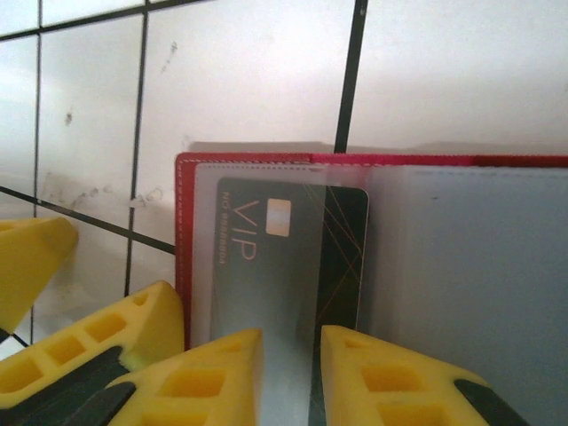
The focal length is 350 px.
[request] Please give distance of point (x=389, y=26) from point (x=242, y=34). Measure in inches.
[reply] approximately 2.1in
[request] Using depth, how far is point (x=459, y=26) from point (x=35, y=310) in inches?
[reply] approximately 10.7in
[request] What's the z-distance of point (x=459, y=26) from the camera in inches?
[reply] approximately 3.4in
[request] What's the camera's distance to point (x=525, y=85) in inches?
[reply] approximately 3.1in
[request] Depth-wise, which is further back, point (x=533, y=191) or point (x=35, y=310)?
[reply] point (x=35, y=310)
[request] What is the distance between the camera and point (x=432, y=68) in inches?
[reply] approximately 3.5in
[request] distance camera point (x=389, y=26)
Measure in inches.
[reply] approximately 3.7in
